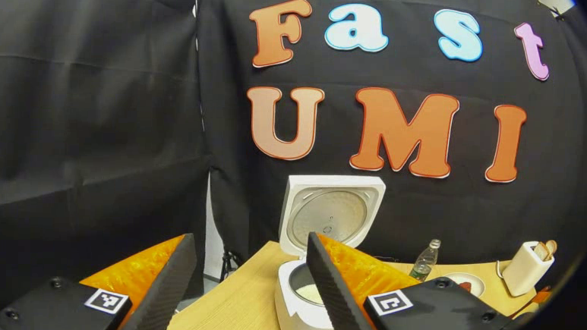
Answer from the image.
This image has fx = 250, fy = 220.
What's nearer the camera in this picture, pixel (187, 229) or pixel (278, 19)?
Pixel (278, 19).
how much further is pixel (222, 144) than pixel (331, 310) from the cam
99.2 cm.
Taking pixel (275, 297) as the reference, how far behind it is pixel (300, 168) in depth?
39.6 cm.
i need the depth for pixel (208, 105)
104.4 cm.
